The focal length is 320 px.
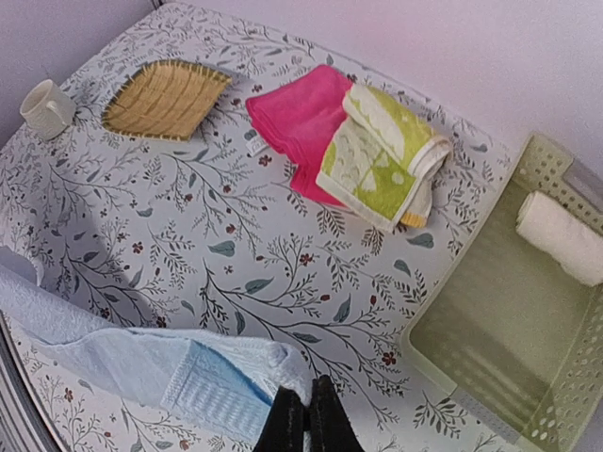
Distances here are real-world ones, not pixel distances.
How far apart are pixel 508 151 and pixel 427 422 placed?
1.176 ft

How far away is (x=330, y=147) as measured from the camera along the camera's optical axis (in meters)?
0.340

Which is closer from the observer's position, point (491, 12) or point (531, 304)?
point (491, 12)

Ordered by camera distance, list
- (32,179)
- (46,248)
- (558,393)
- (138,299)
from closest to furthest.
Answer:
(558,393), (138,299), (46,248), (32,179)

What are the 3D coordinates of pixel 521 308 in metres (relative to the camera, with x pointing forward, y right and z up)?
(0.293, 0.243, -0.094)

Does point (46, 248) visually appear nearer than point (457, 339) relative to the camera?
No

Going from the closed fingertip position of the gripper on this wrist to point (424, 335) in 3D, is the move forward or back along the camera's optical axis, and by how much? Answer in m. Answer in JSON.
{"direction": "forward", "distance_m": 0.204}

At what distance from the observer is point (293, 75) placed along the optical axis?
466 millimetres

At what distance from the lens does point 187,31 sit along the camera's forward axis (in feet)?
1.870

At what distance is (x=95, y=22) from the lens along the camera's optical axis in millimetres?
588

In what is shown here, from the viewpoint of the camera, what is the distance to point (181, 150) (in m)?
0.429

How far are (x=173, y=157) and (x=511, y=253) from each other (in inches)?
18.01

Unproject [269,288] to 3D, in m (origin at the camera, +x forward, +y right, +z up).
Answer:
(0.339, -0.035, -0.069)

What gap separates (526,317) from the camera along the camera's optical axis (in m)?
0.288

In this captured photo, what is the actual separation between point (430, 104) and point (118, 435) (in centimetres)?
60.2

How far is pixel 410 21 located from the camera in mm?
338

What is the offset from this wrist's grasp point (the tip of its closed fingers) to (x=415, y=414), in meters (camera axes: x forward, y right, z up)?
(0.176, 0.111, -0.138)

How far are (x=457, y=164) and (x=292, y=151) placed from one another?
0.212 m

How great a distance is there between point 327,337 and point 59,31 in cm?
88.0

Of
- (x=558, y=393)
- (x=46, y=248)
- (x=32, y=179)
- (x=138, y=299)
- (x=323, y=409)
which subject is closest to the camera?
(x=323, y=409)

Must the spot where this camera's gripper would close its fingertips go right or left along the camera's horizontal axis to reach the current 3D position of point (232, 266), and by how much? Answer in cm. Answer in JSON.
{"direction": "left", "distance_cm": 8.1}

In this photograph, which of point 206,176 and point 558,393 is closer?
point 558,393

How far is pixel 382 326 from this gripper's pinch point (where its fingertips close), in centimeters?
23.7

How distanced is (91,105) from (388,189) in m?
0.575

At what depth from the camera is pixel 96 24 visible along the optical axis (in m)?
0.594

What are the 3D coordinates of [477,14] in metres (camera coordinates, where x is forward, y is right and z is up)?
(0.268, 0.193, 0.233)

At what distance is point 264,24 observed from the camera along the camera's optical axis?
53.5 centimetres
